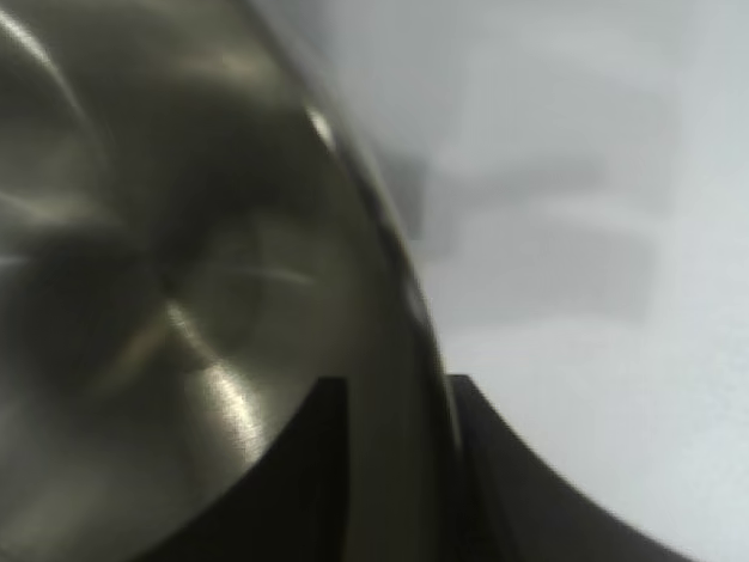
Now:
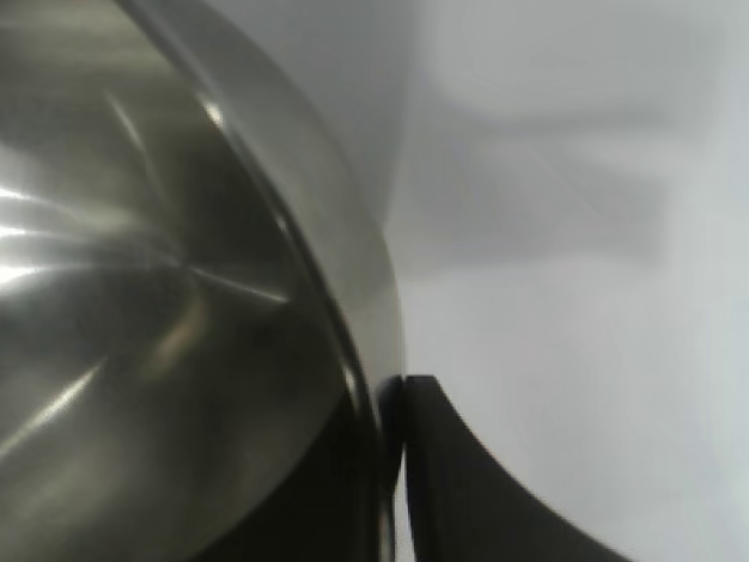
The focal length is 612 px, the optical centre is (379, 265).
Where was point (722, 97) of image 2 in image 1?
[320, 26]
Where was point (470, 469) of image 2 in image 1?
on the gripper
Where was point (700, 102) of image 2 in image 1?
[306, 32]
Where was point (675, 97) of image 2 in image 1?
[287, 29]
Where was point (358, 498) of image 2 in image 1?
on the gripper
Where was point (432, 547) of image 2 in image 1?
on the gripper
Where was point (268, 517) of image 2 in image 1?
on the gripper
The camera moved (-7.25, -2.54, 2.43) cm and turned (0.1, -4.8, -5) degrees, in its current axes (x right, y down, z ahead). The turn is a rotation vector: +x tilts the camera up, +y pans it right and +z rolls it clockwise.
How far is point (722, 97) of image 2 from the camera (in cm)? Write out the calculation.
Same point in image 1: (320, 26)
Lens distortion: small
Corrected for the turn = (320, 26) rotated by (-0.1, 4.8, 5) degrees = (392, 26)
Parallax in x = 392 - 722 = -330 px
Pixels from centre = 392 - 379 = 13 px
Depth = (focal length * move right - pixels from centre * move ahead) / parallax = (612 * (-7.25) - 13 * 2.43) / (-330) = (-4437 - 31.59) / (-330) = -4468.59 / (-330) = 13.5 cm
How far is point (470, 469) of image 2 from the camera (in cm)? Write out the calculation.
Same point in image 1: it moves with the camera, so can't triangulate
Depth ≈ 8.4 cm
